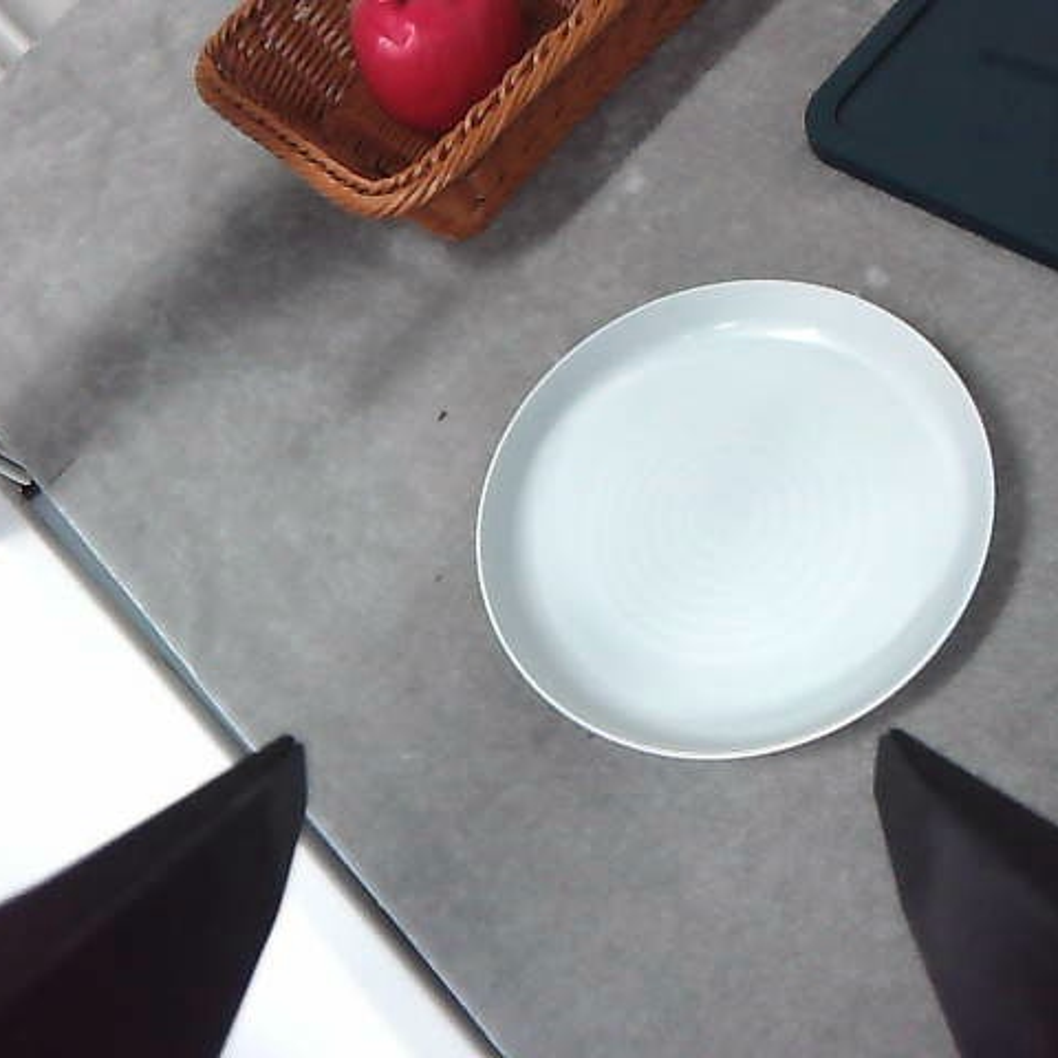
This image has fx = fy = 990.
The plate has a width of 18.3 cm.
From where the picture was taken, the basket is about 51.8 cm away.
From the viewpoint of this photo, the plate is 36.7 cm away.
